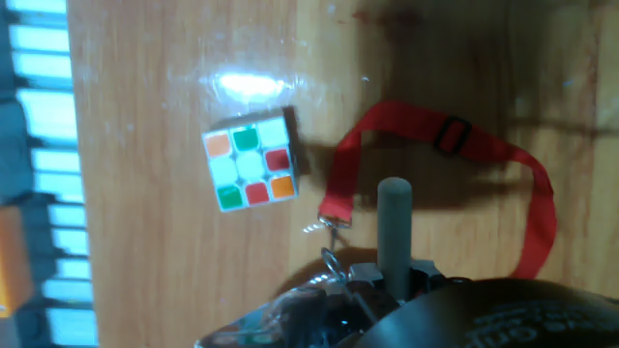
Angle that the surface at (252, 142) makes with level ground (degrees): 3°
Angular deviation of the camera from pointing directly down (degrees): 14°
